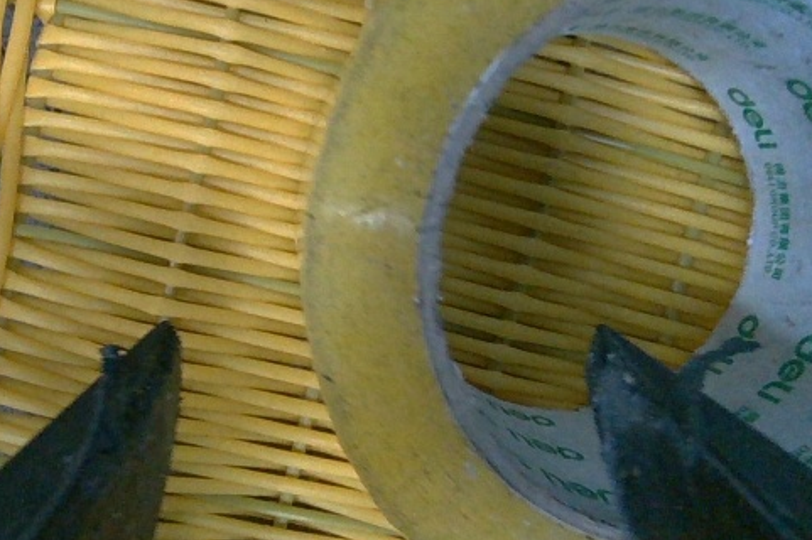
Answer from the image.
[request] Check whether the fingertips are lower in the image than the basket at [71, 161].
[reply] yes
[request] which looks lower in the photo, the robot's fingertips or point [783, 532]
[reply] point [783, 532]
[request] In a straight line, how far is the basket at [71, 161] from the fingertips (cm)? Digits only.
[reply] 7.1
